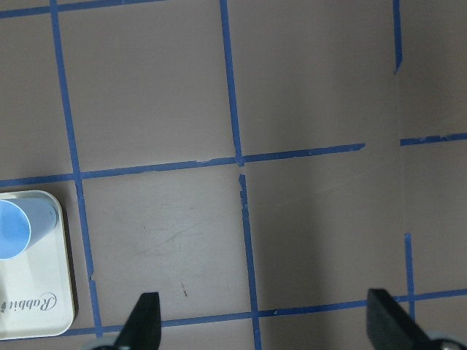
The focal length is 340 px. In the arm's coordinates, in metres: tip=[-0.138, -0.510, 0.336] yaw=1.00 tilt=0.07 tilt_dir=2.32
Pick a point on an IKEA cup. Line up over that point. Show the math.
IKEA cup: at (28, 219)
Spot straight below the gripper: (242, 204)
Offset right in the image ~ -0.269 m
Offset up in the image ~ -0.001 m
Image right, in the arm's axes = (cos(yaw), sin(yaw)) = (cos(1.00), sin(1.00)) = (0.540, 0.841)
Image up, in the arm's axes = (-sin(yaw), cos(yaw)) = (-0.841, 0.540)
Move = offset right * image right + offset up * image up = -0.269 * (0.540, 0.841) + (-0.001) * (-0.841, 0.540) = (-0.144, -0.227) m
Target = tip + move = (-0.138, -0.510) + (-0.144, -0.227) = (-0.282, -0.737) m
Length of the move = sqrt((-0.144)**2 + (-0.227)**2) = 0.269 m
Lined up already (within 0.02 m)? 0.269 >= 0.02, so no
